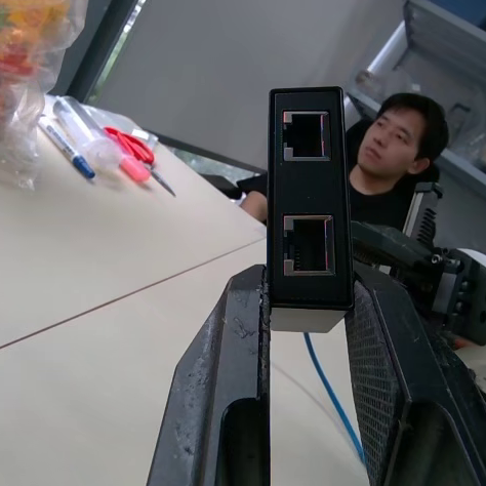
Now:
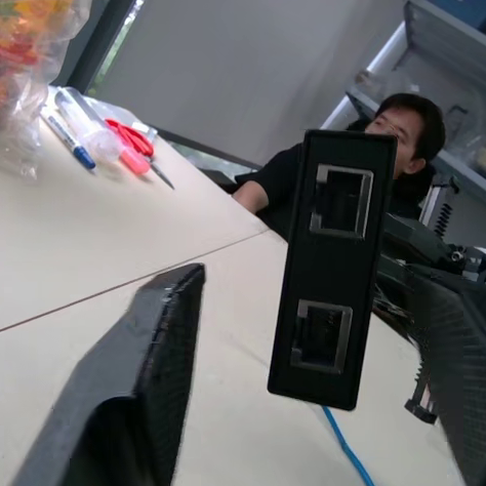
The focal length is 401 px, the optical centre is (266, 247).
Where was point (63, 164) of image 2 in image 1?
[61, 174]
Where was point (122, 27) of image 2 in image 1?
[121, 34]
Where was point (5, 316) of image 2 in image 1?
[1, 333]
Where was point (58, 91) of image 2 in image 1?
[57, 101]
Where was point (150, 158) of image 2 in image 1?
[150, 165]
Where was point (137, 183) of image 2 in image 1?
[138, 190]
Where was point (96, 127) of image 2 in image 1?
[95, 136]
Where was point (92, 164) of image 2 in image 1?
[92, 173]
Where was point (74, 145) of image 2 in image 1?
[73, 154]
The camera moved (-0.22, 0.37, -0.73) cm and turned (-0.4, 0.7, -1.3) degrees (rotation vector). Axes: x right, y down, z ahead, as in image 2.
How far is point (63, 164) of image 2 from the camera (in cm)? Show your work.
In image 1: (61, 174)
Lens distortion: small
Corrected for the turn = (61, 174) rotated by (0.4, -0.7, 1.3) degrees = (56, 166)
Disparity in x = 56 - 63 = -7 px, too small to triangulate
Estimated depth: about 42.0 cm
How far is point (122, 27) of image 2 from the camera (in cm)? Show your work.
In image 1: (121, 34)
Lens distortion: small
Corrected for the turn = (121, 34) rotated by (0.4, -0.7, 1.3) degrees = (120, 26)
Disparity in x = 120 - 122 = -2 px, too small to triangulate
Estimated depth: about 92.1 cm
